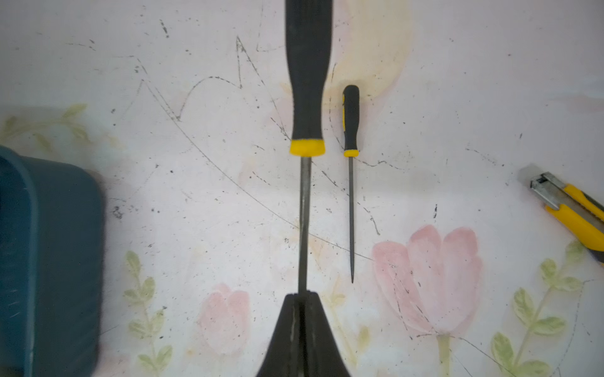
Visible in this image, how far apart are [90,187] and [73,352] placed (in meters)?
0.139

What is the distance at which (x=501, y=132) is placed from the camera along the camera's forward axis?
0.205 meters

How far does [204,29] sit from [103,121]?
14.0cm

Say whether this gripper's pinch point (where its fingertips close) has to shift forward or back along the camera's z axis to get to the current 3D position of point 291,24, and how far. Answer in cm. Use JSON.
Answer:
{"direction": "back", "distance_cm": 3.5}

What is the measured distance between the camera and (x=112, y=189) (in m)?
0.223

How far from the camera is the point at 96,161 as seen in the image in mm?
224

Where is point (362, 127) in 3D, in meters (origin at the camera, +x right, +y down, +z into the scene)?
(0.064, -0.053, 0.212)

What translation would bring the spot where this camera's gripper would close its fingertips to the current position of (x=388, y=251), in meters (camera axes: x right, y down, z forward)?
(0.088, 0.011, 0.114)

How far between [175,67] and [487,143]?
32.4cm

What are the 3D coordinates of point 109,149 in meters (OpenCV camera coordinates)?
(-0.201, -0.034, 0.224)

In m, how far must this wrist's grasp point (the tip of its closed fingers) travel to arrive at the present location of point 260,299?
0.138

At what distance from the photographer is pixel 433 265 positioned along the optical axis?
20.6 centimetres

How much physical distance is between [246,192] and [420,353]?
8.93 inches

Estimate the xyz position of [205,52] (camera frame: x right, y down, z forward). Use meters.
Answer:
(-0.097, -0.129, 0.220)

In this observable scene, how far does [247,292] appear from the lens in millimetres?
215

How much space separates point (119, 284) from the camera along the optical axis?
221 mm

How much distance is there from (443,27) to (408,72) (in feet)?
0.174

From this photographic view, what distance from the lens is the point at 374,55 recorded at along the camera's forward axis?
21.2cm

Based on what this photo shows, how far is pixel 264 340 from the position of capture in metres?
0.214

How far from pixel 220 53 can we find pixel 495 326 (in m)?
0.372

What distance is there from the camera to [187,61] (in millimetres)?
221

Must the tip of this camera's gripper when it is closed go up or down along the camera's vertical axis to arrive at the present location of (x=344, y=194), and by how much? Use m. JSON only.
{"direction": "up", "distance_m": 0.041}
